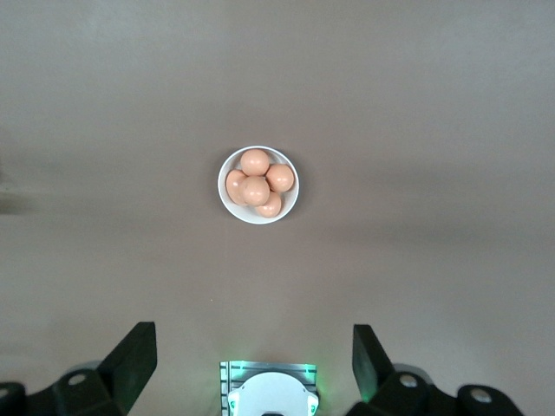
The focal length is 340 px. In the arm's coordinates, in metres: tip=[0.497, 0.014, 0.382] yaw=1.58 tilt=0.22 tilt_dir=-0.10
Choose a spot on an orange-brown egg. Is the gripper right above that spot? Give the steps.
Orange-brown egg: at (280, 177)
Where the gripper would land: (275, 172)
Gap right in the image: about 0.008 m
Gap up in the image: about -0.006 m
Image right, in the arm's axes = (cos(yaw), sin(yaw)) = (cos(1.58), sin(1.58)) = (-0.009, 1.000)
Image up, in the arm's axes = (-sin(yaw), cos(yaw)) = (-1.000, -0.009)
Move = gap right * image right + gap up * image up = 0.008 * (-0.009, 1.000) + (-0.006) * (-1.000, -0.009) = (0.006, 0.008) m
Goal = tip + move = (0.497, 0.014) + (0.006, 0.008) = (0.503, 0.022) m
Distance to move = sqrt(0.006^2 + 0.008^2) = 0.010 m
Lined up (within 0.02 m)? 0.010 < 0.02, so yes
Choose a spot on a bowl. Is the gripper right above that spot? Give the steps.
Bowl: at (247, 214)
Where the gripper would land: (275, 172)
Gap right in the image: about -0.044 m
Gap up in the image: about -0.070 m
Image right, in the arm's axes = (cos(yaw), sin(yaw)) = (cos(1.58), sin(1.58)) = (-0.009, 1.000)
Image up, in the arm's axes = (-sin(yaw), cos(yaw)) = (-1.000, -0.009)
Move = gap right * image right + gap up * image up = -0.044 * (-0.009, 1.000) + (-0.070) * (-1.000, -0.009) = (0.070, -0.043) m
Goal = tip + move = (0.497, 0.014) + (0.070, -0.043) = (0.567, -0.029) m
Distance to move = sqrt(0.070^2 + (-0.043)^2) = 0.082 m
Lined up (within 0.02 m)? 0.082 >= 0.02, so no
